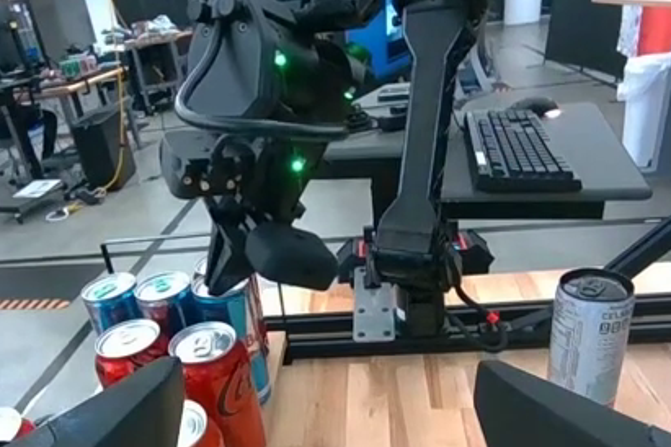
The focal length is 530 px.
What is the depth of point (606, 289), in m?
0.423
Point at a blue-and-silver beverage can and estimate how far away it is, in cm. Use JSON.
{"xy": [108, 294], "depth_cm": 49.0}
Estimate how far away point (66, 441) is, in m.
0.069
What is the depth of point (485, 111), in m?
1.189
